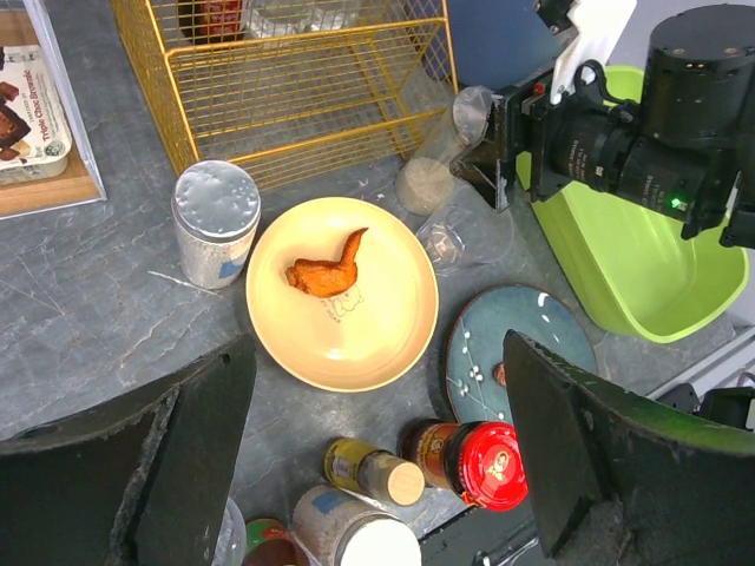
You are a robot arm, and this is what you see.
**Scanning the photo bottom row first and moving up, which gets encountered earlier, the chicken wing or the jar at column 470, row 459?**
The jar.

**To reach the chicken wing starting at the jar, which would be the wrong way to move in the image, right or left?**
Right.

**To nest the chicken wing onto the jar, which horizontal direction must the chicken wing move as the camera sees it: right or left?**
Right.

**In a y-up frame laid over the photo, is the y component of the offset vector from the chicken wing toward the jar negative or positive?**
Negative.

